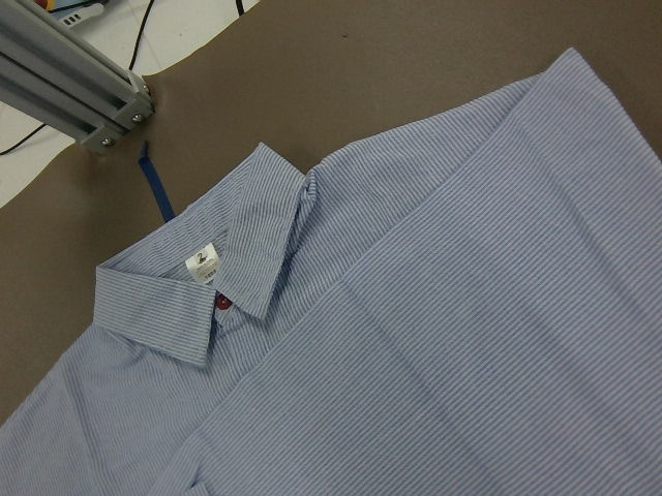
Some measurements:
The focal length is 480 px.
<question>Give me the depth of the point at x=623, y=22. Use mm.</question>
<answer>286 mm.</answer>
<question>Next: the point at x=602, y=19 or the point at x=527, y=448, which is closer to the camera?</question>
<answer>The point at x=527, y=448.</answer>
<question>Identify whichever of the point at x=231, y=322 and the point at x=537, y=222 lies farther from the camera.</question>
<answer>The point at x=231, y=322.</answer>
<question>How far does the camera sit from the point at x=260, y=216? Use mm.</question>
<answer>327 mm.</answer>
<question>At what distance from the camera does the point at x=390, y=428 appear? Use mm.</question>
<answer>275 mm.</answer>
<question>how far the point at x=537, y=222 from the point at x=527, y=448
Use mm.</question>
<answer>122 mm.</answer>
